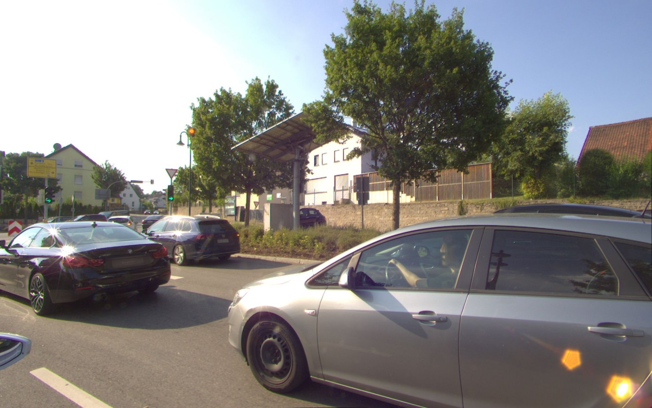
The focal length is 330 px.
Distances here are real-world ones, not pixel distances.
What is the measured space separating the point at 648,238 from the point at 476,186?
2448cm

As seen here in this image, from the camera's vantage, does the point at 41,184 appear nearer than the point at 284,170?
No

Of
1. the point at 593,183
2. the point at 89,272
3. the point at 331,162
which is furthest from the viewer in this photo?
the point at 331,162

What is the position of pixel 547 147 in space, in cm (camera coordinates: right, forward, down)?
(1182, 1779, -320)

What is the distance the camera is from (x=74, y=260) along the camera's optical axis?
4.93 meters

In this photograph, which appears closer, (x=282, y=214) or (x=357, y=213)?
(x=282, y=214)

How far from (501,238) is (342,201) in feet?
104

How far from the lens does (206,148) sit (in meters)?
15.9

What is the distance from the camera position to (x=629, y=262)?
1.77 meters

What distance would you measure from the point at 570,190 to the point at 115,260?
22.6 m

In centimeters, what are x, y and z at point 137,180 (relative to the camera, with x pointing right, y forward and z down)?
(-2901, 5113, -435)

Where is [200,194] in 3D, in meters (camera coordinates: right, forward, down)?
(-11.03, 29.17, -1.29)

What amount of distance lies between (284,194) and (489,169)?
123ft

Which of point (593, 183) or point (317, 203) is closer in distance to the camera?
point (593, 183)

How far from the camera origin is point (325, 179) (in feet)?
135

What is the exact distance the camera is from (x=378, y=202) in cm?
3174

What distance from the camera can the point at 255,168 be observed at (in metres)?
18.0

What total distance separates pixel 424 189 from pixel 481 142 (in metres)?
19.0

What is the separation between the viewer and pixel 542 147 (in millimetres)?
18527

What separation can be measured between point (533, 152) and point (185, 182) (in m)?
25.5

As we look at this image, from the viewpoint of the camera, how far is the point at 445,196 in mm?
26234

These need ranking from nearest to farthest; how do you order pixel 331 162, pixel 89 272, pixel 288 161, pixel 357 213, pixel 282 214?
pixel 89 272 → pixel 282 214 → pixel 288 161 → pixel 357 213 → pixel 331 162

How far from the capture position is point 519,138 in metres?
19.0
